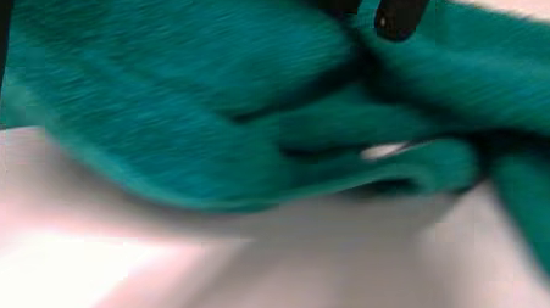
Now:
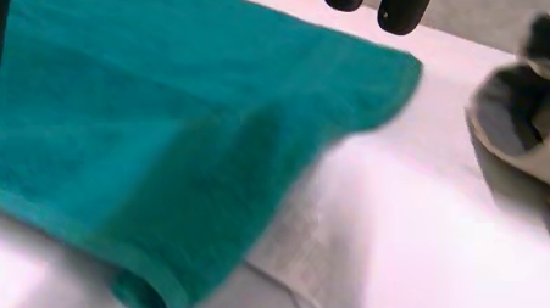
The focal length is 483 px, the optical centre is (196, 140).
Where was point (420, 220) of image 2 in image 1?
out of view
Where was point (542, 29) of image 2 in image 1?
out of view
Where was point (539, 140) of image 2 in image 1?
out of view
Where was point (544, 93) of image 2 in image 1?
out of view
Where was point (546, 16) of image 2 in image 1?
out of view
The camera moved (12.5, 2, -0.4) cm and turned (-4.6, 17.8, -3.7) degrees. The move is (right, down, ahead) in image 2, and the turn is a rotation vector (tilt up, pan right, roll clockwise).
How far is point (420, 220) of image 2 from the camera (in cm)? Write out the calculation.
In image 1: out of view, so can't triangulate
Estimated depth ≈ 24.9 cm
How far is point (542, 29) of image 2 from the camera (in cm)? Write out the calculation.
In image 1: out of view, so can't triangulate
Estimated depth ≈ 34.4 cm
